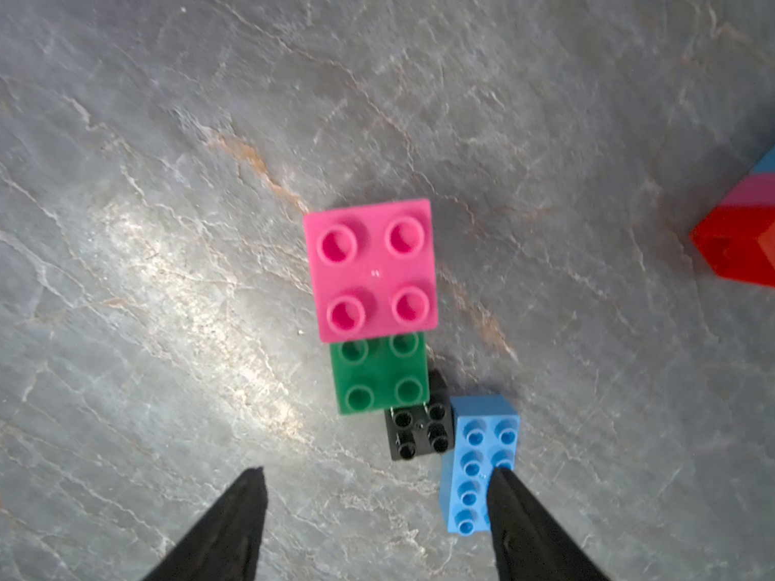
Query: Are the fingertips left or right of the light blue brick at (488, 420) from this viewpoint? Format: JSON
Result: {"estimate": "left"}
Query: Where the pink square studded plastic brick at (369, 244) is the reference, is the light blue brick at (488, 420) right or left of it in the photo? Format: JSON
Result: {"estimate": "right"}
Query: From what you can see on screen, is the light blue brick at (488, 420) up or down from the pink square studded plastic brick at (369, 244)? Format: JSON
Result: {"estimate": "down"}
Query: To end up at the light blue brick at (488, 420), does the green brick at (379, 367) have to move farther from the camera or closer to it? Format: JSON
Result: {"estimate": "farther"}
